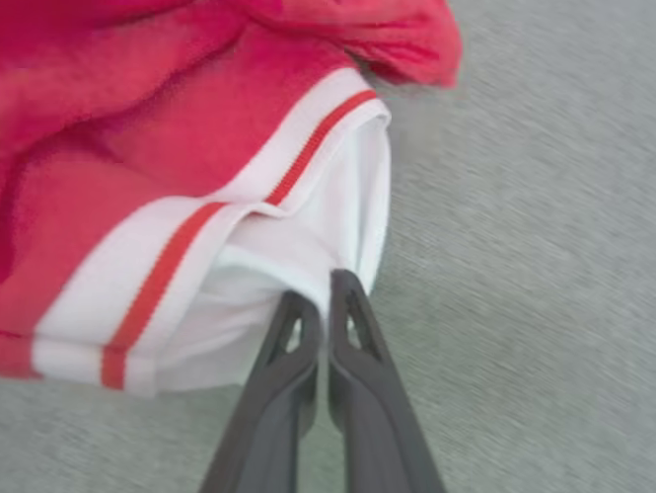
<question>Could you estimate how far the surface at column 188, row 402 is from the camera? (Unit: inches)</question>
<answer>6.7in</answer>
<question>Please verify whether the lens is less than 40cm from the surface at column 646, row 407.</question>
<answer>yes</answer>
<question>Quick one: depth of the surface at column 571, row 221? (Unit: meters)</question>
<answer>0.207m</answer>
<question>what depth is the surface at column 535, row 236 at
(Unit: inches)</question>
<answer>7.9in</answer>
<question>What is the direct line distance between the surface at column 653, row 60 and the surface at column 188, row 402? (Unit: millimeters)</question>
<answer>265mm</answer>
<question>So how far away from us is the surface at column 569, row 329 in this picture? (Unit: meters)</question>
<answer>0.198m</answer>
